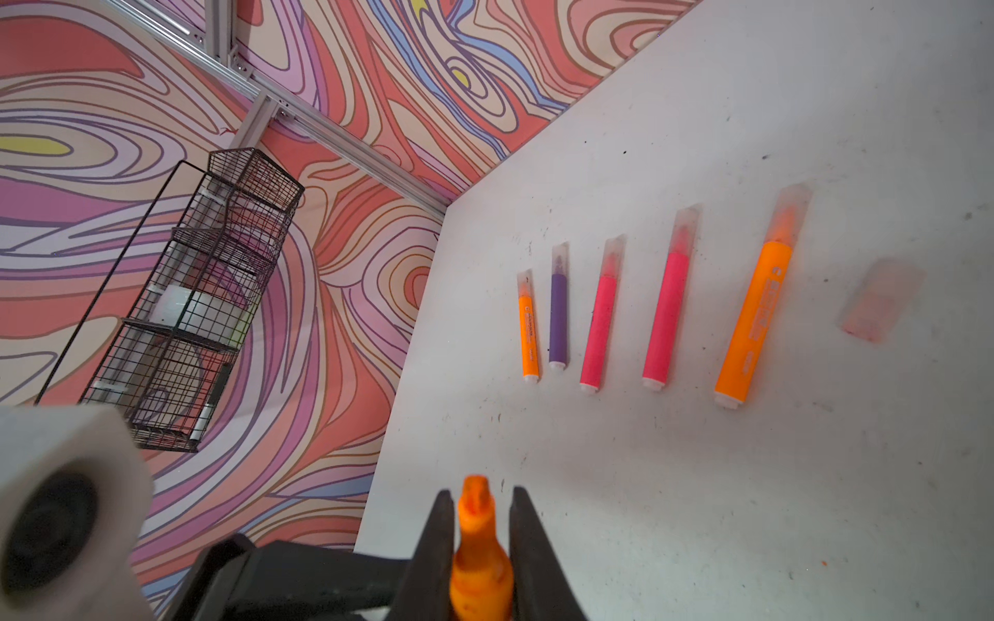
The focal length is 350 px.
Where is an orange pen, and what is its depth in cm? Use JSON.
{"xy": [795, 197], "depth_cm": 21.6}
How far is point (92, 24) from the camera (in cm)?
51.9
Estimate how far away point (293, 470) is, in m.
0.579
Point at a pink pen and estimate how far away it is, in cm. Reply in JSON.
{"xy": [685, 227], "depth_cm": 27.0}
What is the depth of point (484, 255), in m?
0.544
